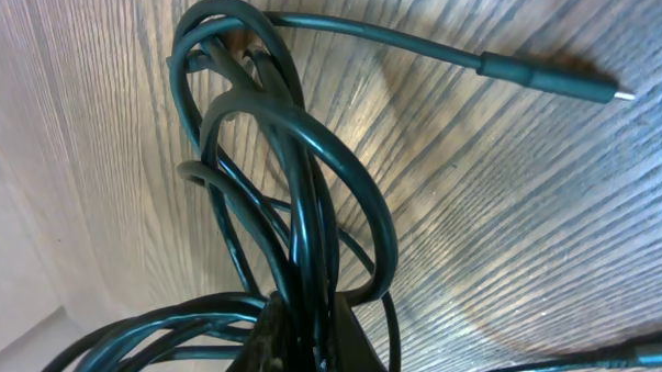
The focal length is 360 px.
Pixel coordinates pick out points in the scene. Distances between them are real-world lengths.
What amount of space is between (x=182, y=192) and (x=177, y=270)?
0.113 metres

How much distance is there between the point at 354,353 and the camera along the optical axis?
0.063 metres

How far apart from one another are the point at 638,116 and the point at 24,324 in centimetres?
94.5

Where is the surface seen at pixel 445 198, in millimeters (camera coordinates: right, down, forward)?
(47, 5, 149)

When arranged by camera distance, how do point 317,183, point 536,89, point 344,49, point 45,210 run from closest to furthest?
1. point 317,183
2. point 536,89
3. point 344,49
4. point 45,210

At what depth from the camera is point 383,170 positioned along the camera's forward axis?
156mm

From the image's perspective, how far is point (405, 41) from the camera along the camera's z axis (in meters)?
0.116

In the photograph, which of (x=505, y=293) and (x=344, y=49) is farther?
(x=505, y=293)

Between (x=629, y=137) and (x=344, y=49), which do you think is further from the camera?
(x=344, y=49)

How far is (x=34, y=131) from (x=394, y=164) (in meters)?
0.341

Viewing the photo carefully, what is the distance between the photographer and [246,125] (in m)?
0.180

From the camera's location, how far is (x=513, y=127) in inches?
4.79

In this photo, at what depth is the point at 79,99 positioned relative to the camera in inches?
9.61

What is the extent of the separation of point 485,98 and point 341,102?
5.5 centimetres

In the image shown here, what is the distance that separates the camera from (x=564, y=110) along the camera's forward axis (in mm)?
112

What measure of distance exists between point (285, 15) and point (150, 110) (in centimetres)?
12.8

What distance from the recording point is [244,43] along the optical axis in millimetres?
145

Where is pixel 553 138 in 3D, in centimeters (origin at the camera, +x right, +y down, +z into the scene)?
(7.3, -1.5, 11.8)

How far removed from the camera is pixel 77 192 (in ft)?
1.118

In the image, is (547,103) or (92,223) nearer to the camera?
(547,103)

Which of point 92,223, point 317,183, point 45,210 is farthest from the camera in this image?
point 45,210

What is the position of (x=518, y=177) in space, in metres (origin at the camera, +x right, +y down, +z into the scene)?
(0.068, -0.003, 0.130)

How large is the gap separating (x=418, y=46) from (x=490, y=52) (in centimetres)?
2.2
